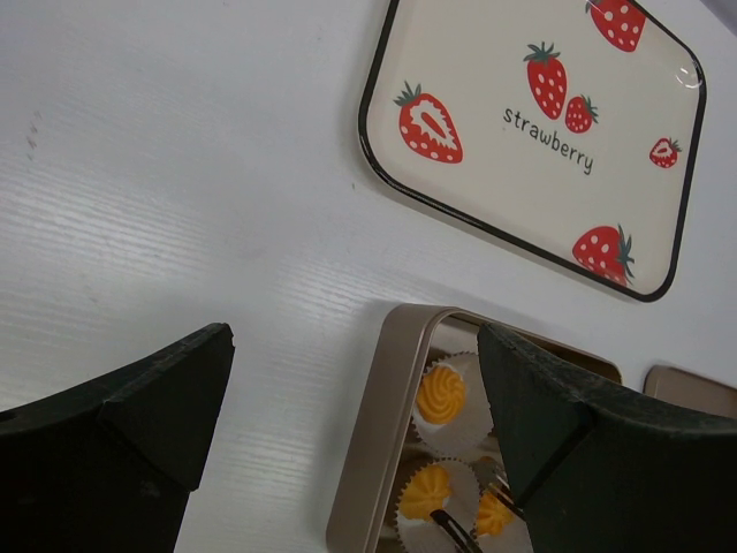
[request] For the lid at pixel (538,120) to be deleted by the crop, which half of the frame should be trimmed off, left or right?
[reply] right
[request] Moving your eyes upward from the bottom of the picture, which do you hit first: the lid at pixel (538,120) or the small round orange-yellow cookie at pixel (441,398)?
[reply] the small round orange-yellow cookie
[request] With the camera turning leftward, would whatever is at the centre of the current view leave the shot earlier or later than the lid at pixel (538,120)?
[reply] later
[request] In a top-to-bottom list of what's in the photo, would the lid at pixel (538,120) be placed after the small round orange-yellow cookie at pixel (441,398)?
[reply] no
